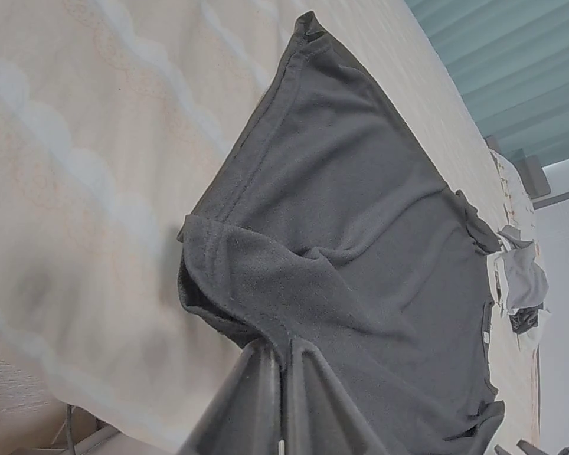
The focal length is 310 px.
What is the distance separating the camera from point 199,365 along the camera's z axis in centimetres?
14.1

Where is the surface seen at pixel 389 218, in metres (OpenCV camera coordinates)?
(0.099, -0.008, 0.283)

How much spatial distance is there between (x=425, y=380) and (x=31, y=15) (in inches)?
16.65

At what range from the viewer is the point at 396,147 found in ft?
1.126

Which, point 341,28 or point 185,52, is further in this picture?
point 341,28

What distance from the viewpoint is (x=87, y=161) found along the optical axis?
119 mm

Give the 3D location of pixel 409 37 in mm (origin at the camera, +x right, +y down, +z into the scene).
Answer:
(356, -522, 721)

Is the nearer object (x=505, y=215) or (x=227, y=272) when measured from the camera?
(x=227, y=272)

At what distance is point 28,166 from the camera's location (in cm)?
10.0

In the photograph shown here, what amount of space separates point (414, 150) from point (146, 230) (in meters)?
0.360

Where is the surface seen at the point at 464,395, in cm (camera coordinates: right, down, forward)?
(24.6, 23.7, 36.6)

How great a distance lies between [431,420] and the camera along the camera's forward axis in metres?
0.278

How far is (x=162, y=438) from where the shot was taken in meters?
0.137

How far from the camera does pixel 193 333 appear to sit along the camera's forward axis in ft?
0.463

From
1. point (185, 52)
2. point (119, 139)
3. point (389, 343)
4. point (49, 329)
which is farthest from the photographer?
point (389, 343)

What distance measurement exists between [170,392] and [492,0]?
5.914 ft

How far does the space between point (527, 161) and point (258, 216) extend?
2187 mm

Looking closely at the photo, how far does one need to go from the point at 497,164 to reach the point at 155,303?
1.733 m

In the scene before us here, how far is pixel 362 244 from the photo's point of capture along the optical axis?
242 millimetres

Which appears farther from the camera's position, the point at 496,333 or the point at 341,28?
the point at 496,333

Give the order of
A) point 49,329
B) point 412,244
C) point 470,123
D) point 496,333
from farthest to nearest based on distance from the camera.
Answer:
1. point 470,123
2. point 496,333
3. point 412,244
4. point 49,329

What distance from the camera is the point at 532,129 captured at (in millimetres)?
1506

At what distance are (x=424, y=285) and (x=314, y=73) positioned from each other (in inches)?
10.16
